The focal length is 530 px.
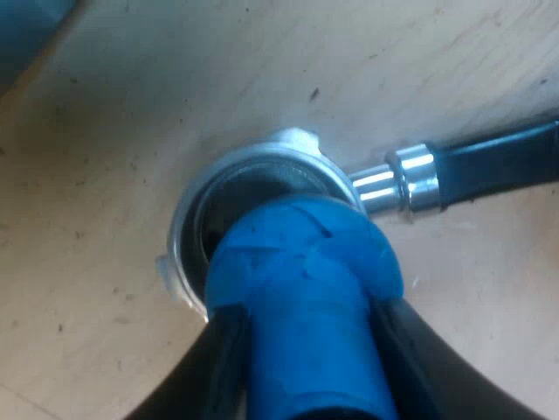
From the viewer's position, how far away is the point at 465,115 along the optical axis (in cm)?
20.5

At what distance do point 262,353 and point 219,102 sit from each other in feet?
0.39

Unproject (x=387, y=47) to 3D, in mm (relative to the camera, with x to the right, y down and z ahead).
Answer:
(37, -65, 198)

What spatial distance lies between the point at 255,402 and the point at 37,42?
0.15 m

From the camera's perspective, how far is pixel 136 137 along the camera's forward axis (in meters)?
0.19

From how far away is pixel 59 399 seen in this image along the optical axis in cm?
19.0

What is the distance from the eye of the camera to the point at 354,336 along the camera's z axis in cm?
9.3

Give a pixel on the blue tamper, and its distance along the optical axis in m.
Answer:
(306, 280), 0.108 m

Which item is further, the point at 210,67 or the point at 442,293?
the point at 442,293

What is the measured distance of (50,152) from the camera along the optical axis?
18.2cm

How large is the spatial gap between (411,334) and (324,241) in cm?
3.1

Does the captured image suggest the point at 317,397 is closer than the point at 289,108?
Yes

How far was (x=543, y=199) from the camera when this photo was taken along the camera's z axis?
8.39 inches

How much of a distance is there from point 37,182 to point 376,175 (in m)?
0.12

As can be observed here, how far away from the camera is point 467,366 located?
85 millimetres

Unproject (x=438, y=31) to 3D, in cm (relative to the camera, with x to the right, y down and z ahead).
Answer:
(5.7, -7.2, 20.0)

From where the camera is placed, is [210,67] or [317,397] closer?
[317,397]

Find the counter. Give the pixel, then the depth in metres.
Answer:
(106, 131), 0.185 metres

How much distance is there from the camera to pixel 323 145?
0.647ft

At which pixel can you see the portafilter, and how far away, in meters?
(263,161), 0.160 meters
